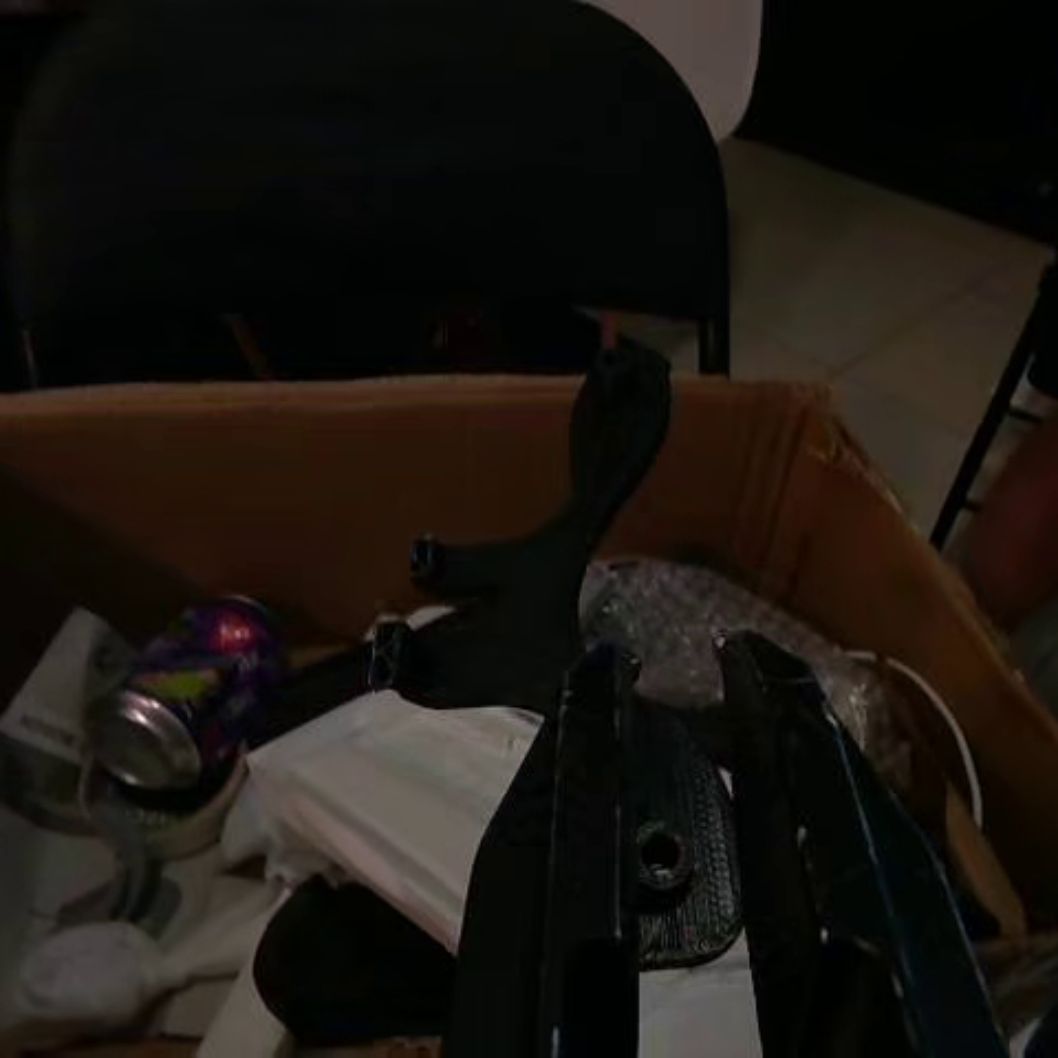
At full length, the crushed purple can measures close to 4 inches.
The real-world width of the crushed purple can is close to 3 inches.
